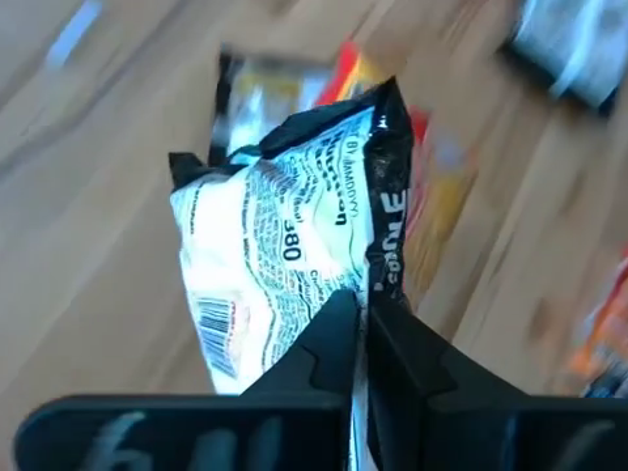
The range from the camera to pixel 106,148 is 9.7 inches.
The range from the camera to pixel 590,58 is 13.5 inches.
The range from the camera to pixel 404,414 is 2.8 inches.
